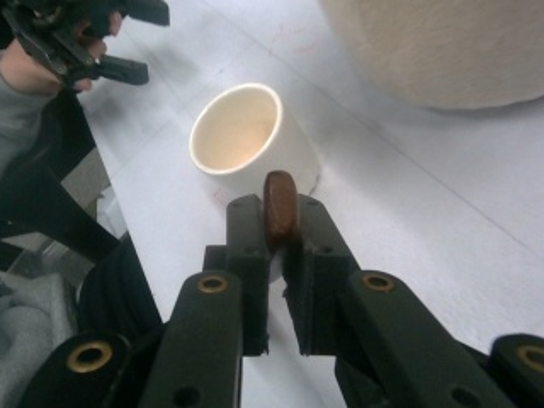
Pixel x=320, y=84 has a depth from the camera of 29.2 cm.
Pixel x=238, y=182 has a depth from the camera of 21.0 cm.
Pixel x=85, y=22 has a depth from the camera of 33.0 cm.
Pixel x=220, y=153 has a depth from the camera of 24.4 cm.
Pixel x=536, y=75 has a depth from the camera of 17.9 cm.
Pixel x=68, y=223 has a depth from the camera of 50.5 cm.
From the viewpoint of this photo, pixel x=199, y=298 is 6.6 cm away.
